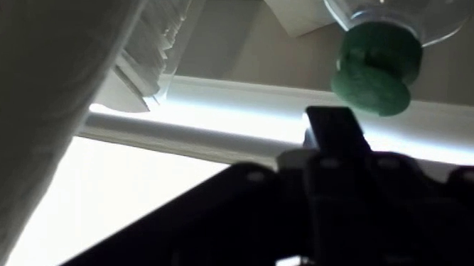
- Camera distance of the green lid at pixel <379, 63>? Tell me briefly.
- In this image, the depth of the green lid at pixel <379, 63> is roughly 18.5 cm.
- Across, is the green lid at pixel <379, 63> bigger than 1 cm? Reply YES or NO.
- YES
